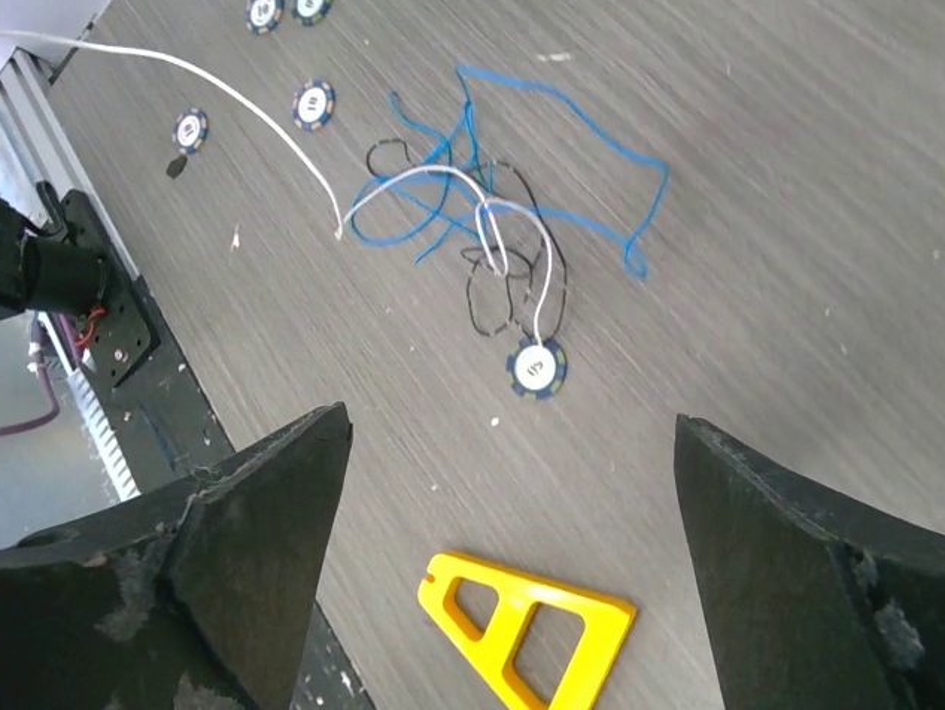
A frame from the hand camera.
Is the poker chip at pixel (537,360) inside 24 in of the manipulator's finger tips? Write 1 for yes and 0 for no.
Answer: 1
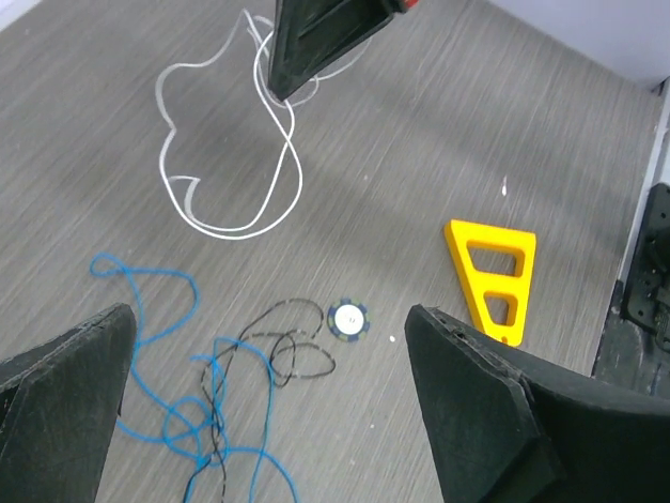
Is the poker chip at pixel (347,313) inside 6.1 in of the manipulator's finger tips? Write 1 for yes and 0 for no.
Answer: 0
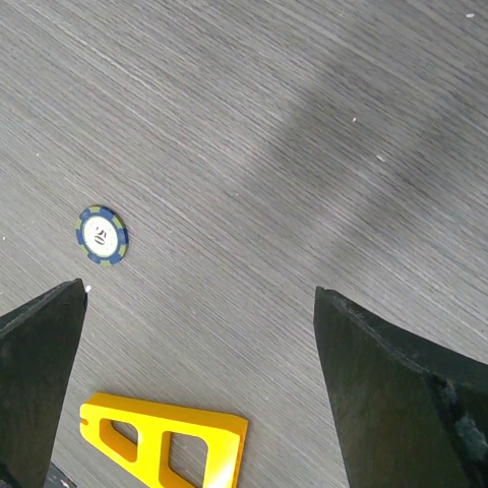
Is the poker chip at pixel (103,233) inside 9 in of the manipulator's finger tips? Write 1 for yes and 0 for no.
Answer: 1
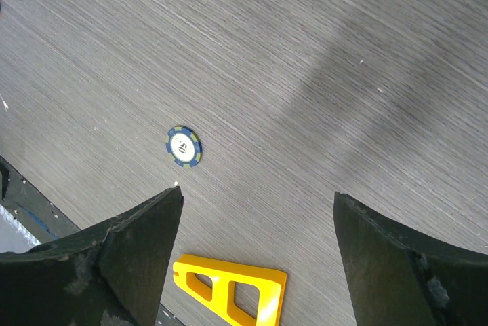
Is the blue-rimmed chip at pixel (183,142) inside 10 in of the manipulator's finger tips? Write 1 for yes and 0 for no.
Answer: 1
